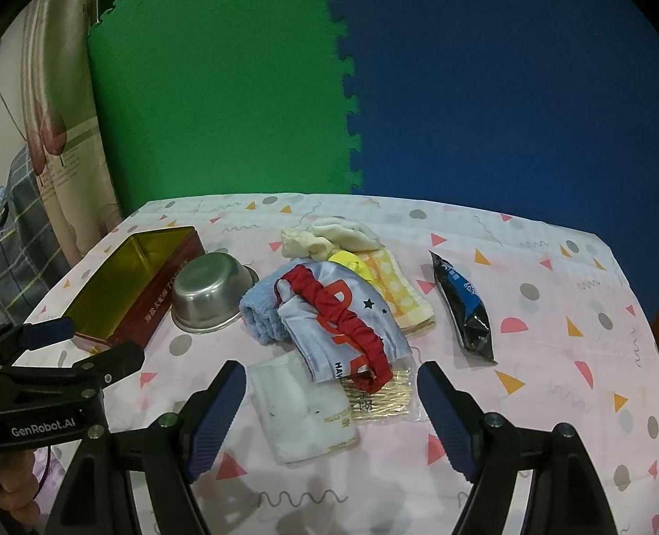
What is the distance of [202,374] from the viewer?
24.9 centimetres

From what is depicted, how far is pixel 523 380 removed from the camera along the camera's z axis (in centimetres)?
20.5

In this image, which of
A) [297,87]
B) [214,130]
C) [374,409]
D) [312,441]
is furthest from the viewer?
[214,130]

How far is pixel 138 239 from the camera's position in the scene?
435 mm

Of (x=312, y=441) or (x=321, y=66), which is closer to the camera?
(x=312, y=441)

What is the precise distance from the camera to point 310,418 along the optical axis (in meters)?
0.178

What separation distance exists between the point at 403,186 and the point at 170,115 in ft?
1.915

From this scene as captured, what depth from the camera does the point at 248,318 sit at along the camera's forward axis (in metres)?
0.270

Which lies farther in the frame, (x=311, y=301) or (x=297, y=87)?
(x=297, y=87)

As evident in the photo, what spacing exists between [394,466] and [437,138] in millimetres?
476

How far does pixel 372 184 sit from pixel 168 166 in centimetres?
54.4

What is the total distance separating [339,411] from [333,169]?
0.453 m

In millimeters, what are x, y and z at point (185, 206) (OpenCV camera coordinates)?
(-355, -157, 605)

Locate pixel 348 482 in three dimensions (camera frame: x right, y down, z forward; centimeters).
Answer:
(1.5, 16.3, 16.2)

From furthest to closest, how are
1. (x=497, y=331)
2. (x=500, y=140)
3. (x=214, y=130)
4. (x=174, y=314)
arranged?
1. (x=214, y=130)
2. (x=500, y=140)
3. (x=174, y=314)
4. (x=497, y=331)

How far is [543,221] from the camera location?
417 mm

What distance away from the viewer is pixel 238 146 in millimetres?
539

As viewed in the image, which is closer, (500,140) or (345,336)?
(345,336)

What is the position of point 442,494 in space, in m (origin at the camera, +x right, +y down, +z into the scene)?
(0.087, 0.171, 0.142)

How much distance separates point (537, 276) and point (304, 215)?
39.4 cm

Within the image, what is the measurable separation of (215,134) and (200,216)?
0.195m

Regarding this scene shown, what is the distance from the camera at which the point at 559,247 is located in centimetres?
35.8

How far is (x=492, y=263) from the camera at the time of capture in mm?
342
